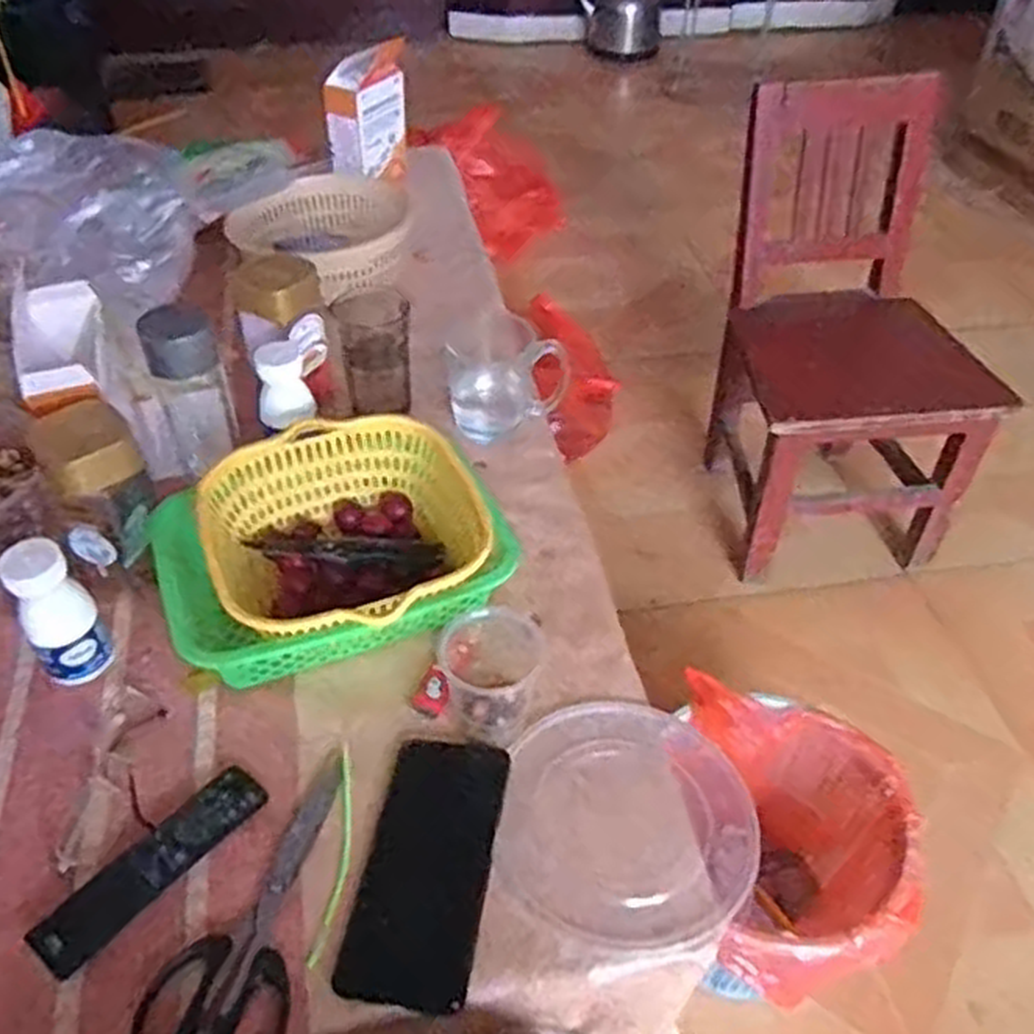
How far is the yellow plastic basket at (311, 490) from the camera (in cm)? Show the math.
Edge pixels: (196, 525), (492, 525)
True size ≈ 22.7 cm
Size in pixels = 492 - 196 = 296 px
Focal length ≈ 920 px
Distance from the camera = focal length × true size / size in pixels = 920 × 22.7 / 296 = 70.6 cm
